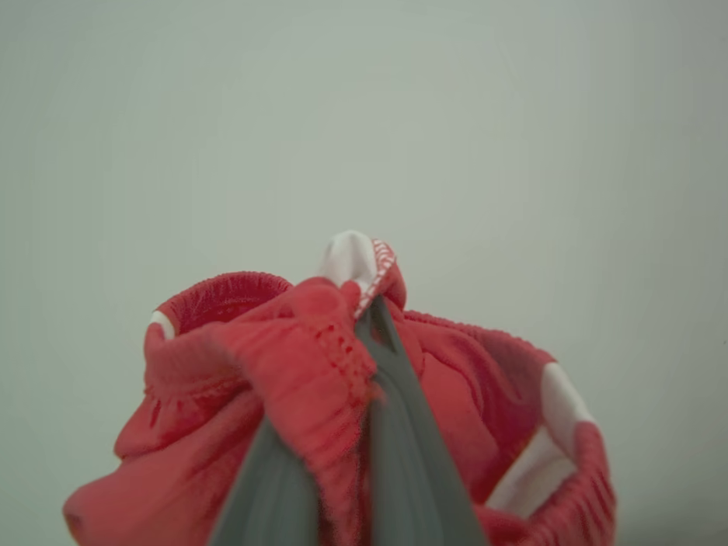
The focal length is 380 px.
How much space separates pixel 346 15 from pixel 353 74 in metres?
0.06

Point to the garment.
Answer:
(310, 365)

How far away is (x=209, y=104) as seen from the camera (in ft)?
1.23

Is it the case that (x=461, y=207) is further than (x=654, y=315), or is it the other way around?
(x=654, y=315)

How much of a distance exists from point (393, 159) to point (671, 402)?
21.26 inches

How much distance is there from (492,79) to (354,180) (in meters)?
0.19

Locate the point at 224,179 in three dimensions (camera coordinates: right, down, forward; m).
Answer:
(-0.144, -0.098, 0.386)

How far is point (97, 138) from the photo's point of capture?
13.85 inches

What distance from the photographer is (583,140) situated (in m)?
0.46

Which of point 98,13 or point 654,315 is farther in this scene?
point 654,315

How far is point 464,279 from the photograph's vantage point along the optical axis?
0.46m

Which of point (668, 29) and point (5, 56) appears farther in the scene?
point (668, 29)

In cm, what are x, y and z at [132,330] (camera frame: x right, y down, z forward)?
(-24.0, 6.0, 37.2)

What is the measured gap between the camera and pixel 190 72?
0.36m

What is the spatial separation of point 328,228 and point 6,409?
1.262ft

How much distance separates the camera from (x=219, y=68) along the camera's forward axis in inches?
14.44

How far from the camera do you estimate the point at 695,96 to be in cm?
46.8

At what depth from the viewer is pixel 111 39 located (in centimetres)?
33.6
